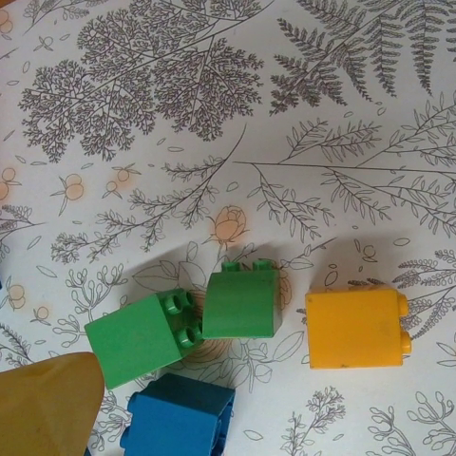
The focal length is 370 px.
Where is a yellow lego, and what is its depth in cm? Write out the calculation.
Pixel: (353, 327)
Edges: (308, 330), (399, 324)
Span in pixels = sqrt((399 - 308)^2 + (330 - 324)^2) = 91 px
Real span: about 3.8 cm
Depth = focal length * real span / span in pixels = 370 * 3.8 / 91 = 15.5 cm
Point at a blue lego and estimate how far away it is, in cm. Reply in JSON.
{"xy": [180, 413], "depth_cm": 16.0}
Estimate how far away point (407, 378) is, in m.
0.180
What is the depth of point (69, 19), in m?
0.218
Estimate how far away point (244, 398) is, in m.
0.189
